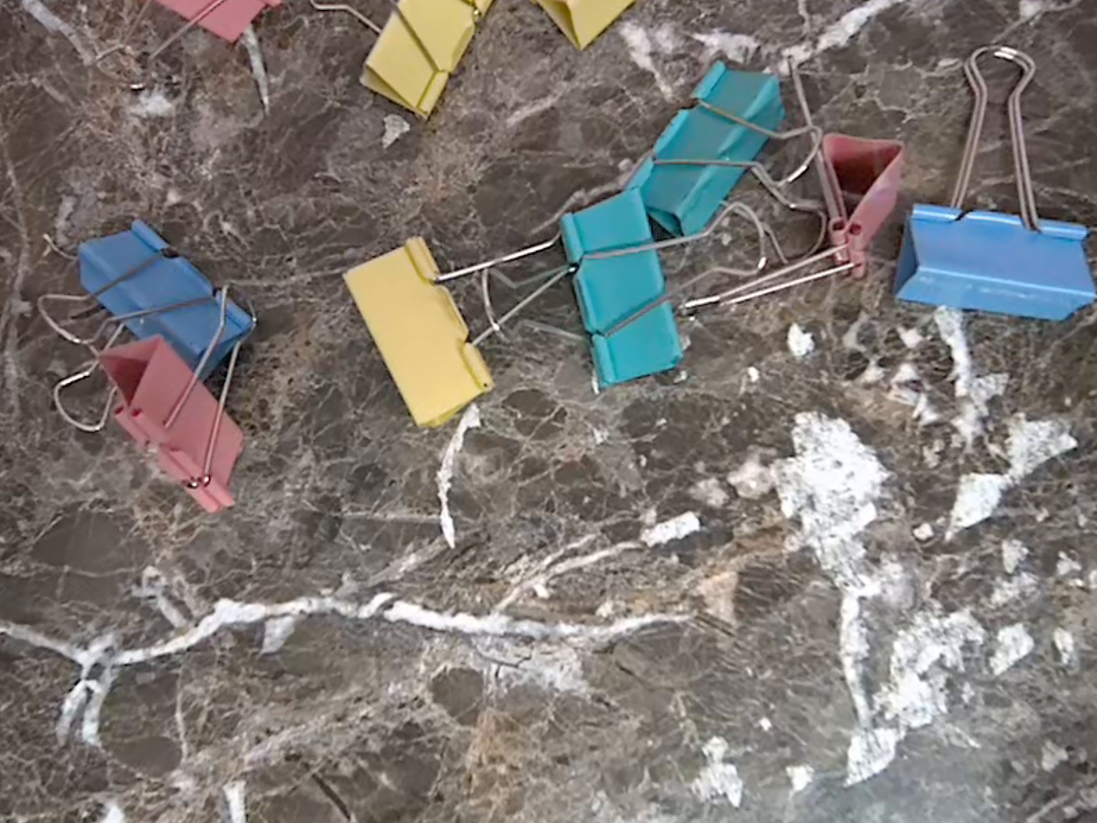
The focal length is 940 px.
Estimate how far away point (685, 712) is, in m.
0.28
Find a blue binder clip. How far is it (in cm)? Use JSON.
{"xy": [983, 262], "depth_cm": 27.5}
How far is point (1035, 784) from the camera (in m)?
0.27
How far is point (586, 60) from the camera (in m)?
0.31
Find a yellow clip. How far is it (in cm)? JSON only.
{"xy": [416, 326], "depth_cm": 28.3}
